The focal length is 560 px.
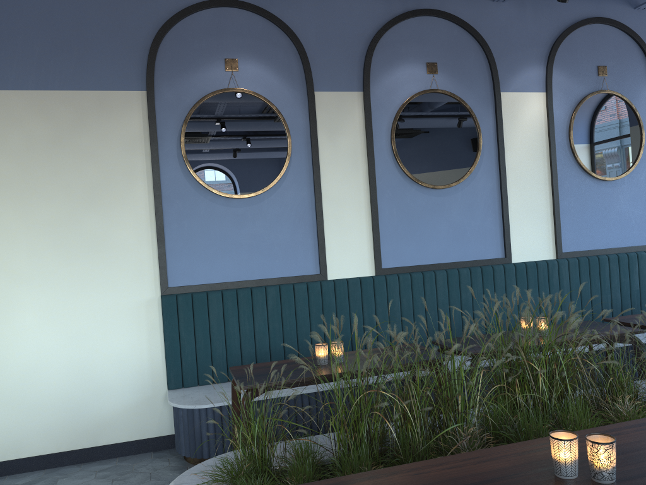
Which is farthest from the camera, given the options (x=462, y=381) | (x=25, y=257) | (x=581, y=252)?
(x=581, y=252)

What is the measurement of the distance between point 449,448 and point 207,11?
3.58 meters

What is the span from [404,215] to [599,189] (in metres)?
2.02

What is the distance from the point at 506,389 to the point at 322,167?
7.93ft

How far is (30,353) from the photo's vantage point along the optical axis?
13.0ft

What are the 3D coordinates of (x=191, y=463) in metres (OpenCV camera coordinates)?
(-0.91, 1.53, 3.86)

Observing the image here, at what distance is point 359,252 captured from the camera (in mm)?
4627

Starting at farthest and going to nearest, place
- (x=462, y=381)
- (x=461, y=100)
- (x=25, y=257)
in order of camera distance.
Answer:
(x=461, y=100), (x=25, y=257), (x=462, y=381)

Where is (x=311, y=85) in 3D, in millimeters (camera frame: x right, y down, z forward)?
(-94, -1260, 4498)

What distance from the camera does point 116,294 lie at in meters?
4.11

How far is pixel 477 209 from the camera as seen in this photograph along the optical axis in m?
4.93

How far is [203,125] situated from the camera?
4.27 metres

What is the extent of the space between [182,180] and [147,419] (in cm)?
181

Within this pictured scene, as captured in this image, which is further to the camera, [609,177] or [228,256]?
[609,177]

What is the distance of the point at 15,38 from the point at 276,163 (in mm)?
2031

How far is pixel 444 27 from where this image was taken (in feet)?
15.9

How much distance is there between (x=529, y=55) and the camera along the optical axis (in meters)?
5.09

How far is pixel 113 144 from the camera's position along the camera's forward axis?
411 centimetres

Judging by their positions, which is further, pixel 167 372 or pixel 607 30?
pixel 607 30

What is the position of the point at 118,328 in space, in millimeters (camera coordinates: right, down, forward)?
(-1500, 628, 4112)

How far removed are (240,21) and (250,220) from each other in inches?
61.4

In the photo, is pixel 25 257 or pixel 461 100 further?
pixel 461 100

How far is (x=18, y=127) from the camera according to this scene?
155 inches
